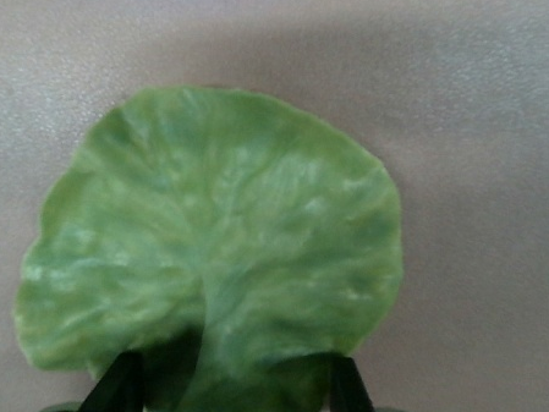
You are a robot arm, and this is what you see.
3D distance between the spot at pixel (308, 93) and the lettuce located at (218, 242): 5.1cm
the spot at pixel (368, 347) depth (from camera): 15.7cm
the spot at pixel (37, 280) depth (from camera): 13.5cm
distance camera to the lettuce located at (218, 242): 13.3cm
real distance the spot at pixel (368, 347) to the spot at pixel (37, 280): 10.6cm
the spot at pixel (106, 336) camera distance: 13.8cm
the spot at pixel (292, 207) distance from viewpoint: 13.2cm
